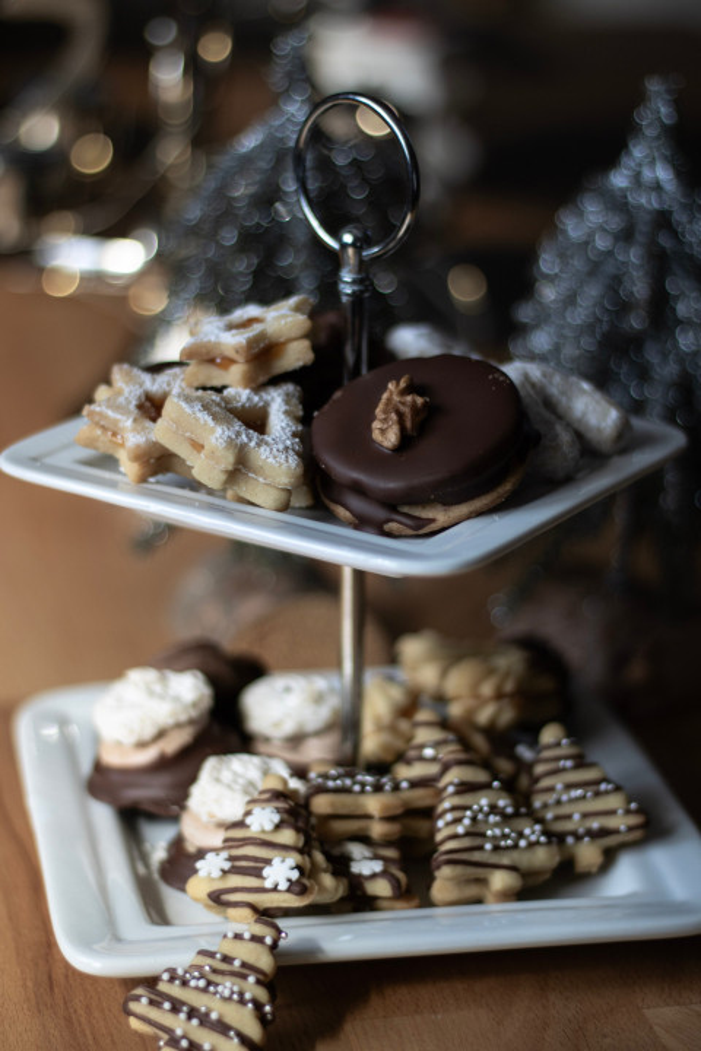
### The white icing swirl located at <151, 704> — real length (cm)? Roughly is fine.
4 cm

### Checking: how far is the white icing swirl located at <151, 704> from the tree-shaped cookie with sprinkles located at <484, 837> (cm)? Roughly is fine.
11 cm

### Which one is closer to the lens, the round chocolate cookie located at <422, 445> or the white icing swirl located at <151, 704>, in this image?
the round chocolate cookie

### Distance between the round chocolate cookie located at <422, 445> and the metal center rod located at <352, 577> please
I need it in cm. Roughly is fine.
8 cm

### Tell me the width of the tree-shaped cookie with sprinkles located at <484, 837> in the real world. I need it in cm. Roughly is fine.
3 cm

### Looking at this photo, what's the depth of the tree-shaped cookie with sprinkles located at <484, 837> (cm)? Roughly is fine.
54 cm

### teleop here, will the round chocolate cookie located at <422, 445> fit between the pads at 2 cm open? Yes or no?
no

